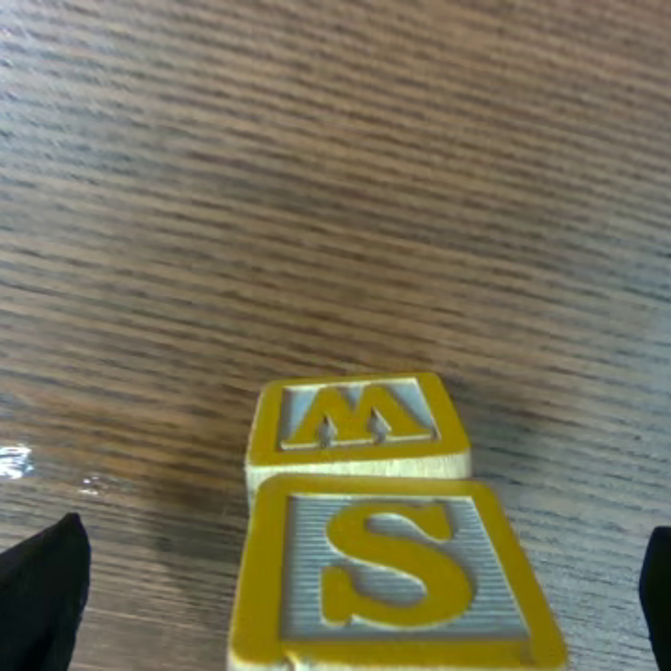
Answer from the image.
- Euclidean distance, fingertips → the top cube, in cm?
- 2.2 cm.
